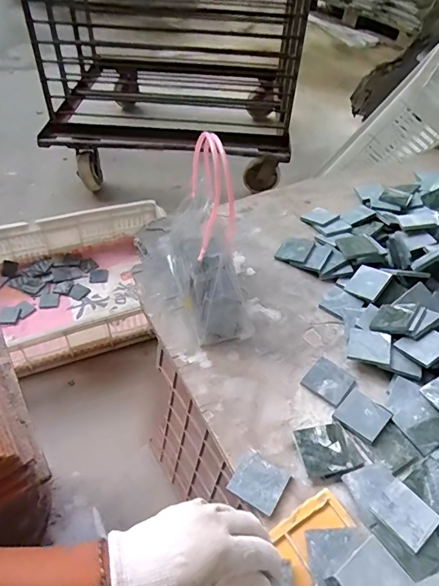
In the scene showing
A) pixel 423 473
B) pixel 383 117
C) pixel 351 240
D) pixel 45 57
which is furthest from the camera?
pixel 45 57

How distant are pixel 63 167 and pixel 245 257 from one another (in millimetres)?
857

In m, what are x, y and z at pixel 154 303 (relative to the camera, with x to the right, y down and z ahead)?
(-0.086, 0.014, 0.567)

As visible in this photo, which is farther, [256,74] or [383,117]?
[256,74]

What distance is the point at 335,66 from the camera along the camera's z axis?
200.3 centimetres

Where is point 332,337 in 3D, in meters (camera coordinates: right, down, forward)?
(0.145, 0.057, 0.549)

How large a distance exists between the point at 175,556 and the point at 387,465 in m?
0.248

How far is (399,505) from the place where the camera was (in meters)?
0.392

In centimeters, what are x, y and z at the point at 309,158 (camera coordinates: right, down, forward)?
(33.1, -49.5, 157.2)

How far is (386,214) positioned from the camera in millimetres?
683

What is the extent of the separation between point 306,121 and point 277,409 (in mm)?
1491

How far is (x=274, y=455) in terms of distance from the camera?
45.0cm

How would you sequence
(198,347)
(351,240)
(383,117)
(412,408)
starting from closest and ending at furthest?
(412,408), (198,347), (351,240), (383,117)

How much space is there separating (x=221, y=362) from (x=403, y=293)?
10.35 inches

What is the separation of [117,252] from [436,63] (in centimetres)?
86.8

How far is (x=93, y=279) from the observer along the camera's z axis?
1122 mm

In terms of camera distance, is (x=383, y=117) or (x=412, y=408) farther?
(x=383, y=117)

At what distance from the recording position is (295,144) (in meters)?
1.599

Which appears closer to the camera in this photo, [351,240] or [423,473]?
[423,473]

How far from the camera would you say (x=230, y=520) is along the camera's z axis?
0.317 meters

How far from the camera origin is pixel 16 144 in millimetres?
1156

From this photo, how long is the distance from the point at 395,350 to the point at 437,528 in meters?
0.192

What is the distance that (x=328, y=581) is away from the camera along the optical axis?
349 mm
